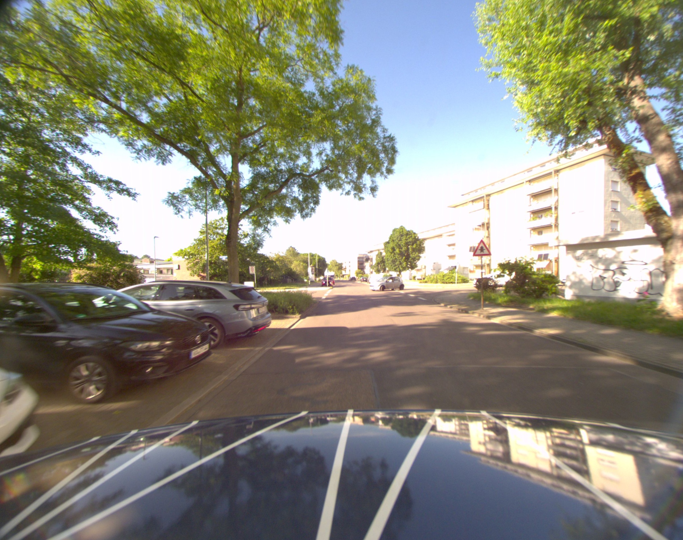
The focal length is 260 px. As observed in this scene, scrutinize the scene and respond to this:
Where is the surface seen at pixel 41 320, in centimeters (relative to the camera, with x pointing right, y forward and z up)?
(-390, 350, -67)

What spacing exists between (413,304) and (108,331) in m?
13.4

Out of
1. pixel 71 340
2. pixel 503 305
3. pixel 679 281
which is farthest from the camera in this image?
pixel 503 305

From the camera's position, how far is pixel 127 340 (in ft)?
11.7

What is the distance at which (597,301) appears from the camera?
1005cm

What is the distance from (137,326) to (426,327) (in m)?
7.11

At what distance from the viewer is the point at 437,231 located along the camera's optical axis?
70646 mm

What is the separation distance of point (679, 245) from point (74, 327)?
13100 mm

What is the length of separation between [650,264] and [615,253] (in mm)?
1048

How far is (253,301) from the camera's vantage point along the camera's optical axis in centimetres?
657

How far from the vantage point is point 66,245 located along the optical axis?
38.2ft

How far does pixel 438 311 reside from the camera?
11.6 meters

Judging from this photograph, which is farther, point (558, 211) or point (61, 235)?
point (558, 211)

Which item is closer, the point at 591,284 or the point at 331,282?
the point at 591,284

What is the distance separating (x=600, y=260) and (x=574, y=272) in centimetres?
107

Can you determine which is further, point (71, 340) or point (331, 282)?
point (331, 282)

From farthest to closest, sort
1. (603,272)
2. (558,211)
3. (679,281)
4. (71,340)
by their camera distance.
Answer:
(558,211) → (603,272) → (679,281) → (71,340)

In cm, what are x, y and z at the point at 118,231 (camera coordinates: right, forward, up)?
(-1267, 1535, 215)

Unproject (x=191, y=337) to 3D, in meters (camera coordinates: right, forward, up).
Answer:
(-2.38, 4.19, -1.09)

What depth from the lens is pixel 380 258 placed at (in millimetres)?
74823

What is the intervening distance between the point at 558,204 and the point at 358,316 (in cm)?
4510

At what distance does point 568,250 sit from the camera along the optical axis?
11.1 meters

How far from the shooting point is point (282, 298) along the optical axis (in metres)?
13.2
